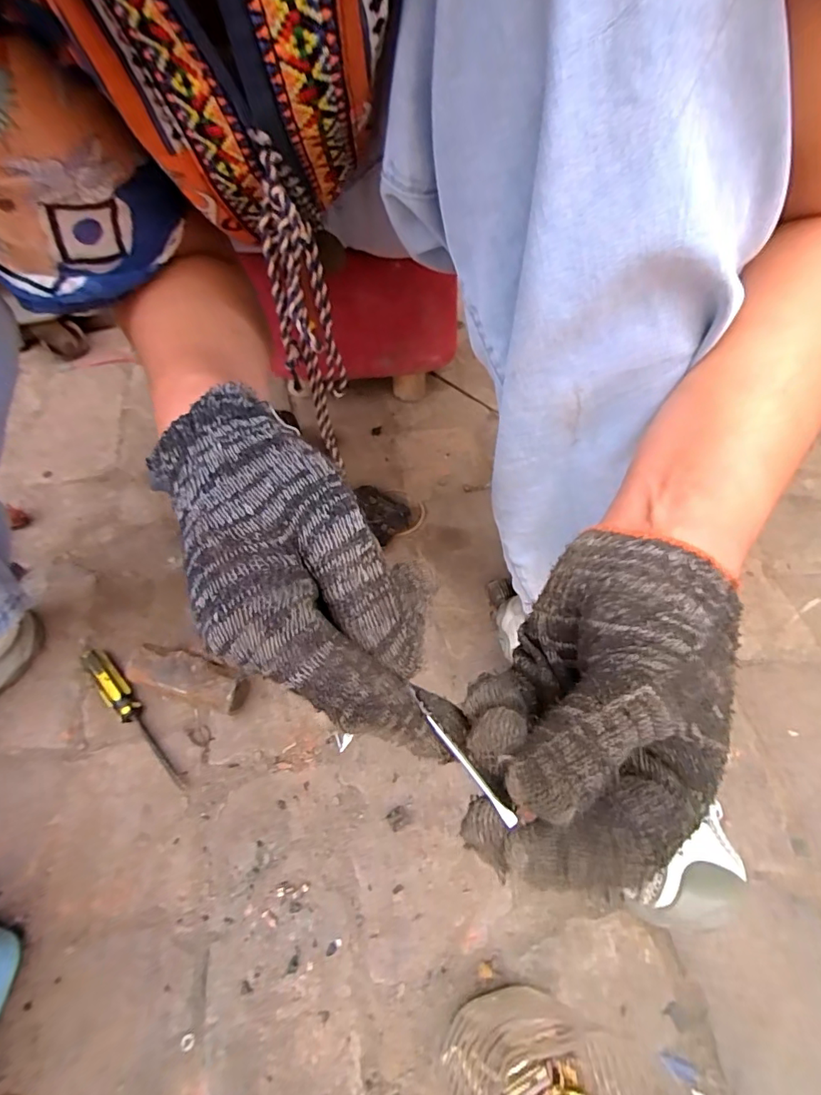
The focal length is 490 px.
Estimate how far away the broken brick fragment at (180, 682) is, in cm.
45.0
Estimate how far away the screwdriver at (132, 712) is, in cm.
44.1
